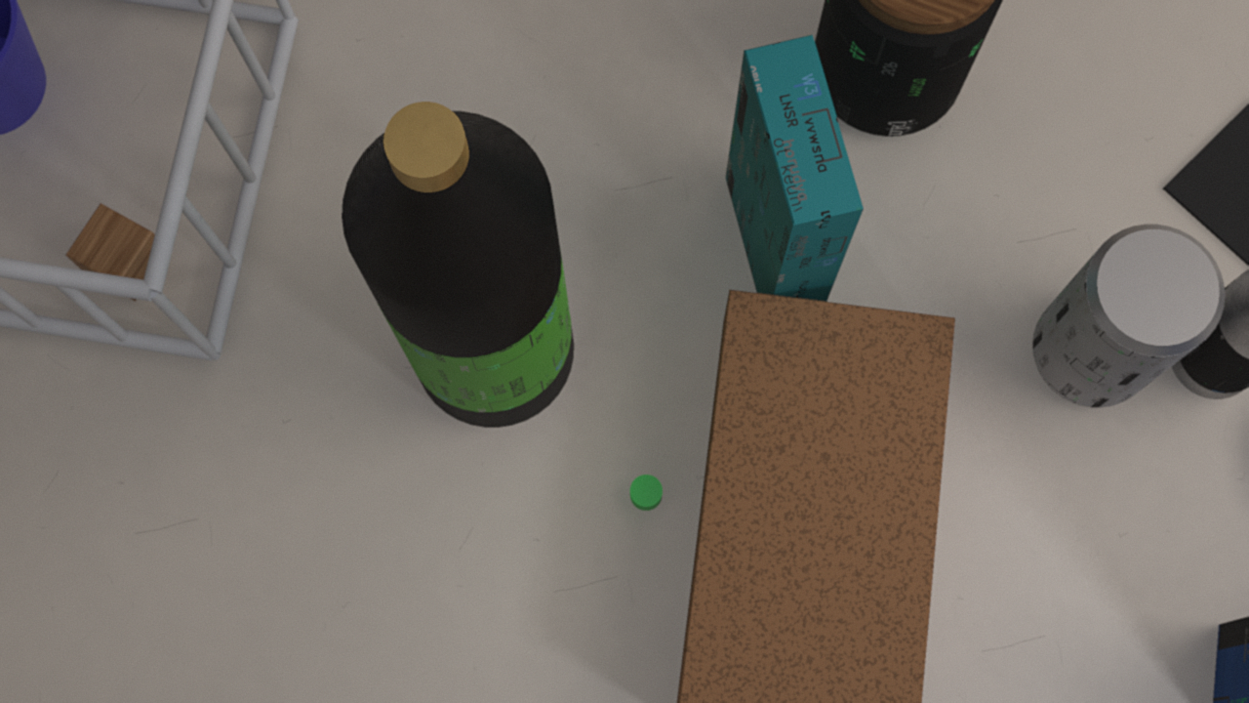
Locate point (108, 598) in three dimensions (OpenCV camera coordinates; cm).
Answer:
(-27.3, 13.1, 88.8)

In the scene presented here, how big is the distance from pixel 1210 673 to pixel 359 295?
49.7 cm

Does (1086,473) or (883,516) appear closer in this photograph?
(883,516)

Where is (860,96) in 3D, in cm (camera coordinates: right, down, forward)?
(12.7, -13.7, 90.3)

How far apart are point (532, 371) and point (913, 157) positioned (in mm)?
270

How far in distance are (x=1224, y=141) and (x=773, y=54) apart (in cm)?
31.7

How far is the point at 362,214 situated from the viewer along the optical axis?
2.206 feet

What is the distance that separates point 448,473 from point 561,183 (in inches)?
6.91

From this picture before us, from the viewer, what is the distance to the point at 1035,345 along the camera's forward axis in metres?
0.906

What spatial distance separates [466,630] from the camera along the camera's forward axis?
88.2 centimetres

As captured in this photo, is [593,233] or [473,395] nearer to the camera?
[473,395]

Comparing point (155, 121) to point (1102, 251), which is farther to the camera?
point (155, 121)

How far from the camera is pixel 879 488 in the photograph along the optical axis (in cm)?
83.5

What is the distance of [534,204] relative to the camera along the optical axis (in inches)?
26.80

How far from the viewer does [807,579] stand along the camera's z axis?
82.4cm

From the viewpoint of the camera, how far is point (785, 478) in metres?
0.837

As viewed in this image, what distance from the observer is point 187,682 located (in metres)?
0.877

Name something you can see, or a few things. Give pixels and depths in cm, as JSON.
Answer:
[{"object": "bottle", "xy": [463, 261], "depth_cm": 66.4}, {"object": "can", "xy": [1128, 315], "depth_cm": 79.5}]
